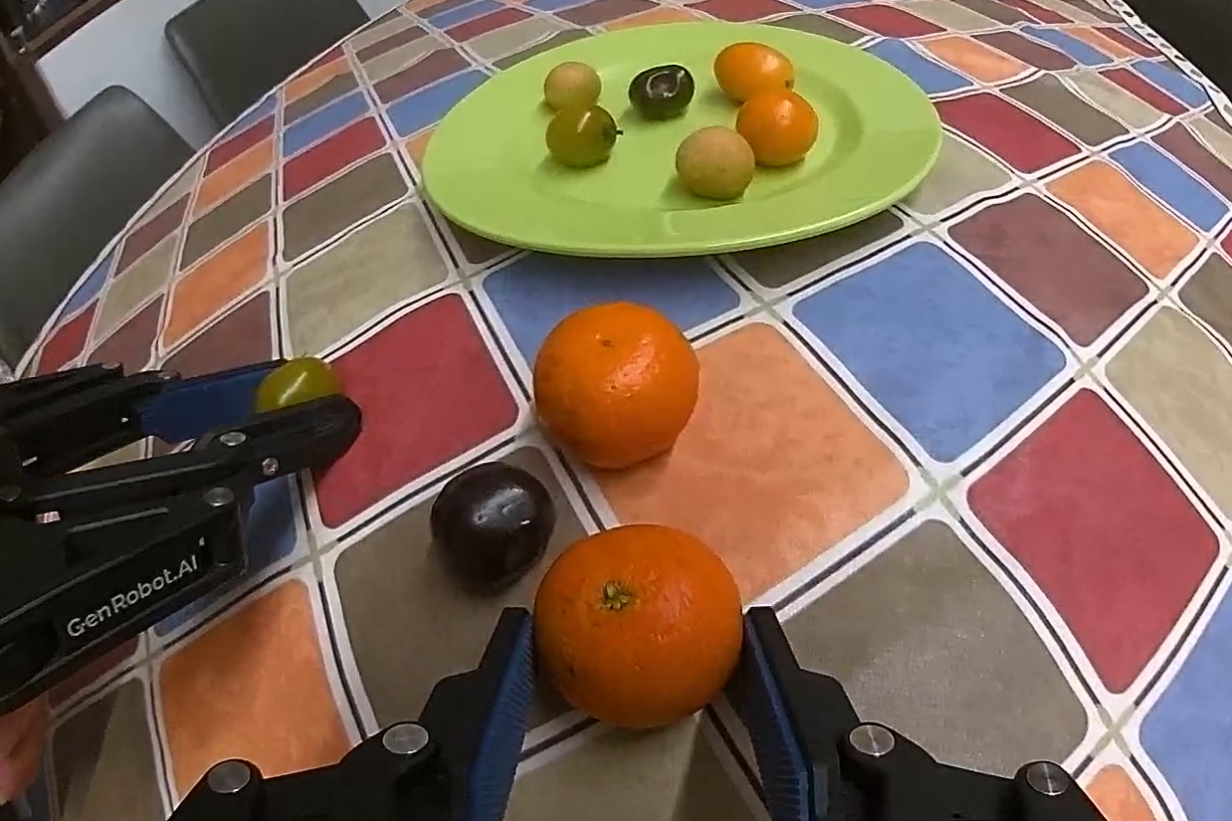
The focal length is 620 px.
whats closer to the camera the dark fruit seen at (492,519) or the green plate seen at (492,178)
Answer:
The dark fruit.
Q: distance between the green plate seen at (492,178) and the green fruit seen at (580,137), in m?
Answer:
Around 0.04 metres.
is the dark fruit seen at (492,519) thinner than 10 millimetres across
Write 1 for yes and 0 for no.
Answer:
0
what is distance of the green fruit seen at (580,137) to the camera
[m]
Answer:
Around 0.21 metres.
